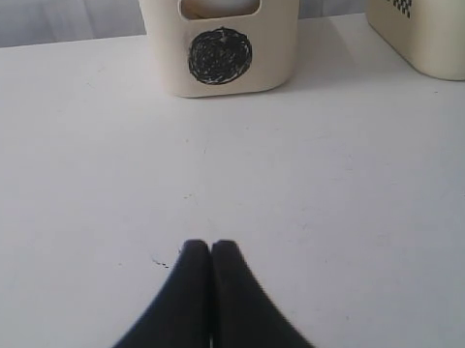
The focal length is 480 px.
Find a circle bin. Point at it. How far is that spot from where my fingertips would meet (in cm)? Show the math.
Where the fingertips would meet: at (210, 274), depth ≈ 12.0 cm
Circle bin: at (215, 52), depth ≈ 48.7 cm
Ahead = object depth - fingertip depth = 48.7 - 12.0 = 36.7 cm
Right of the fingertips ≈ 1.0 cm
Down from the fingertips ≈ -12.9 cm
Straight-line distance = √(ahead² + right² + down²) = √(36.7² + 1.0² + (-12.9)²) = 38.9 cm
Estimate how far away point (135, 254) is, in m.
0.342
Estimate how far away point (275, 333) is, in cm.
7.6
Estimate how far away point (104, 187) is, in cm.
41.3
